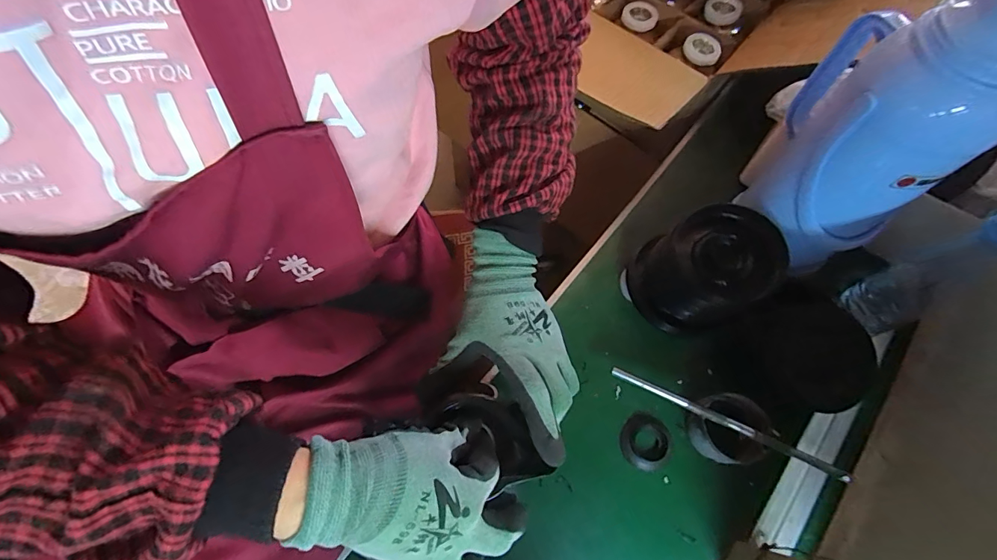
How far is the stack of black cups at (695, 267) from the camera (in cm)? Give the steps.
Opposite edges: (640, 313), (775, 225)
Physical size ≈ 19.6 cm
Size in pixels = √((775 - 640)² + (313 - 225)²) = 161 px
Focal length ≈ 440 px
Distance = focal length · physical size / size in pixels = 440 · 19.6 / 161 = 53.6 cm
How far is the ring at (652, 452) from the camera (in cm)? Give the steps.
Opposite edges: (645, 412), (645, 471)
Physical size ≈ 6.8 cm
Size in pixels = 471 - 412 = 59 px
Distance = focal length · physical size / size in pixels = 440 · 6.8 / 59 = 50.7 cm
